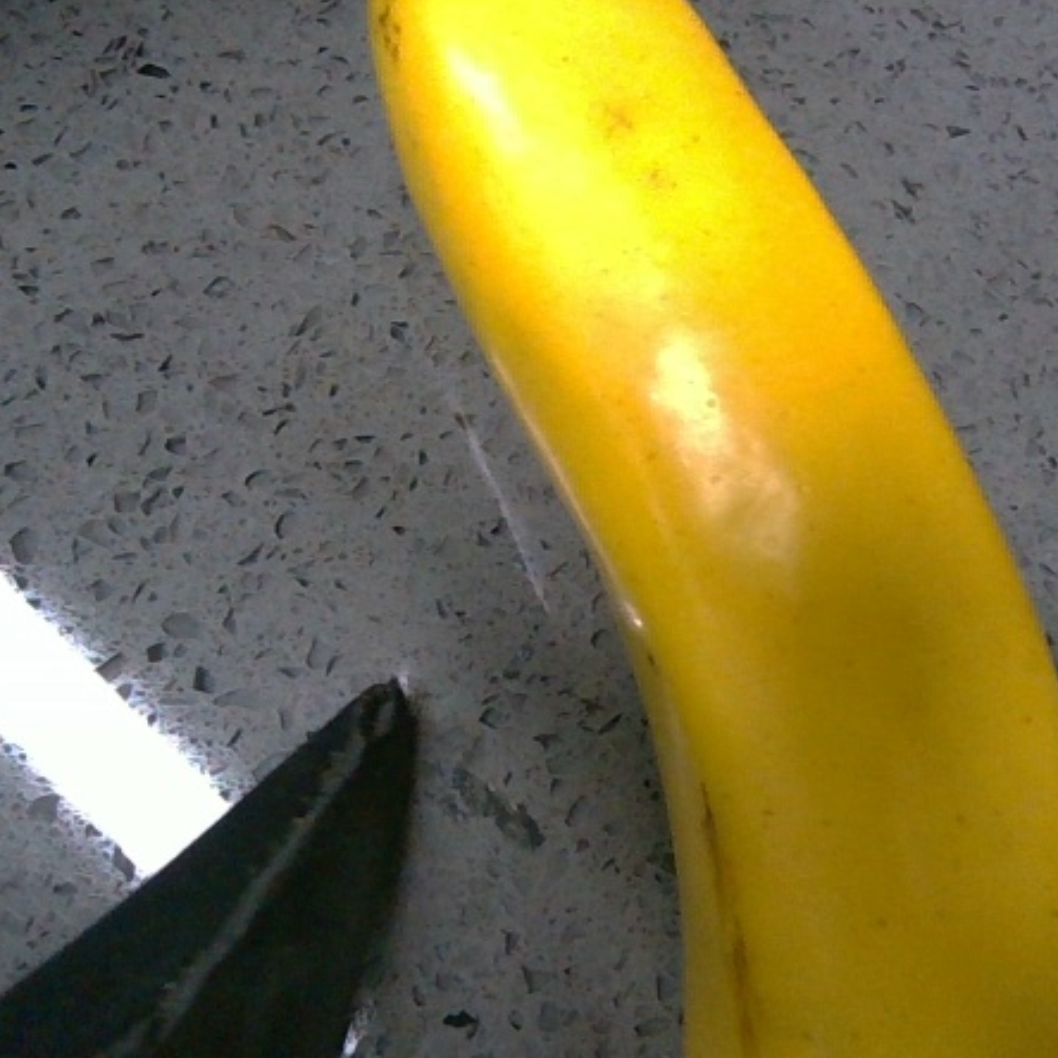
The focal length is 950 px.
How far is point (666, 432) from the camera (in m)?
0.08
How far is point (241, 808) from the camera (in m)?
0.08
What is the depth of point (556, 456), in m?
0.09
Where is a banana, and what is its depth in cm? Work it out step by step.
Location: (773, 508)
Opposite edges: (589, 541), (949, 425)
Apparent span = √((949 - 589)² + (541 - 425)²) = 378 px
Physical span ≈ 3.3 cm
Distance from the camera = focal length · physical span / apparent span = 950 · 3.3 / 378 = 8.3 cm
